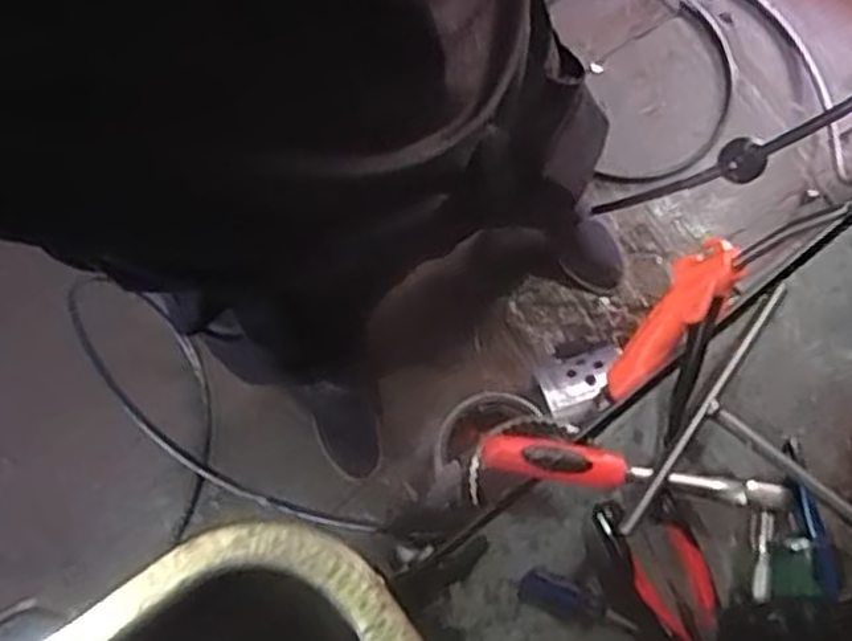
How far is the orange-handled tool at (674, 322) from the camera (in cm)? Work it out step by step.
Edges: (720, 237), (617, 401)
True size across the line of sight ≈ 12.6 cm
Apparent size = √((720 - 617)² + (401 - 237)²) = 194 px
Focal length ≈ 880 px
Distance = focal length · true size / apparent size = 880 · 12.6 / 194 = 57.2 cm
